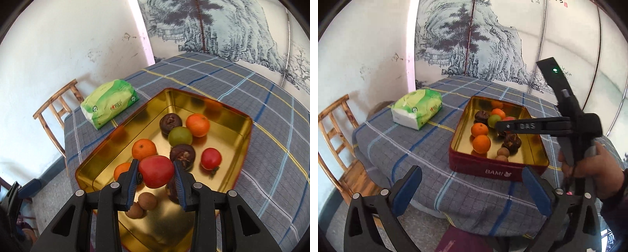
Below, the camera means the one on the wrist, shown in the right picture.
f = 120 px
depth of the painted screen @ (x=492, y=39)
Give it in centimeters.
61.8 centimeters.
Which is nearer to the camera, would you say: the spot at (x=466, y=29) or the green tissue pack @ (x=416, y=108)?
The green tissue pack @ (x=416, y=108).
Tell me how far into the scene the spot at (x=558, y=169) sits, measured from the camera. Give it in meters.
0.220 meters.
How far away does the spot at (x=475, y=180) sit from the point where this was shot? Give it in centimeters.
19.3 centimeters.
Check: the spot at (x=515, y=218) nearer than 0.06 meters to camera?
No.
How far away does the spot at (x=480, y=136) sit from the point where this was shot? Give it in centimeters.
23.3 centimeters.
